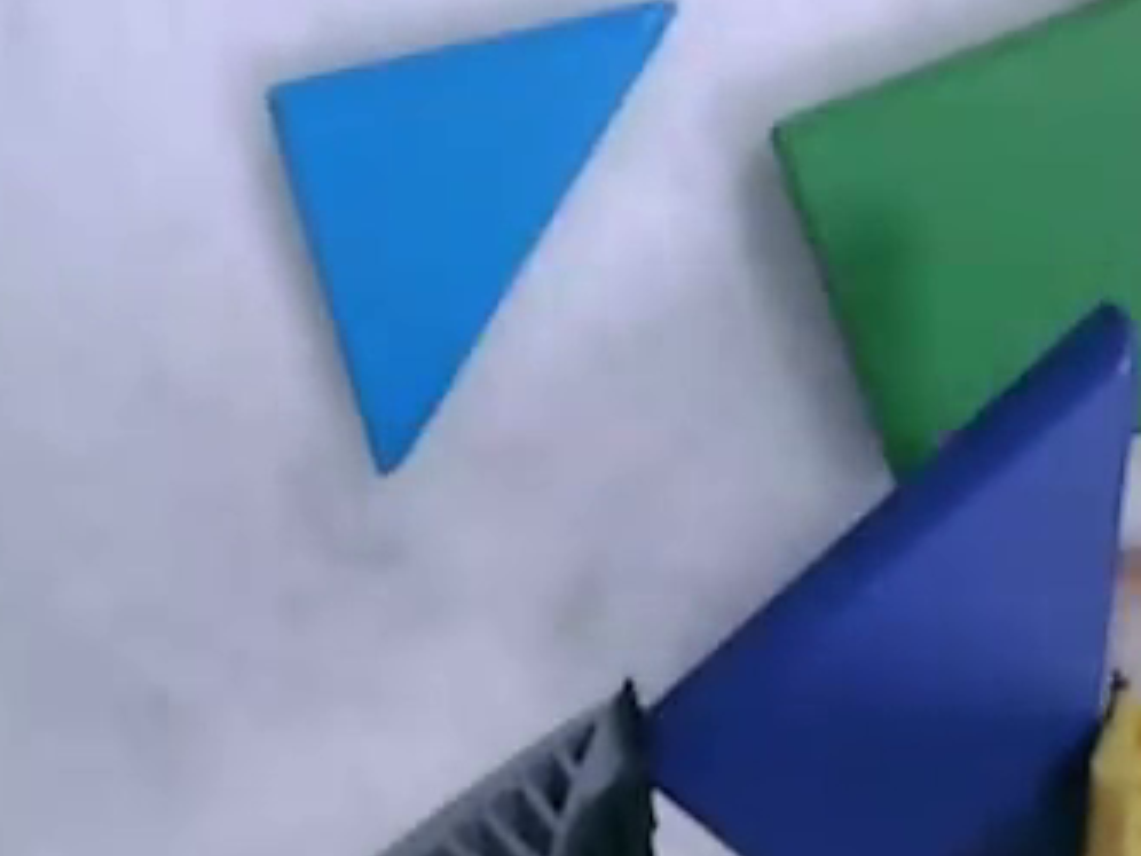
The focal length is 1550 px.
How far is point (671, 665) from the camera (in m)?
0.15
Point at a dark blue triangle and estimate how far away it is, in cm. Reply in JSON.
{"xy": [884, 740], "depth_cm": 11.6}
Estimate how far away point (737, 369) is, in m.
0.14
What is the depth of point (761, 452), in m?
0.14
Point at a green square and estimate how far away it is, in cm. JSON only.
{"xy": [1036, 177], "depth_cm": 12.6}
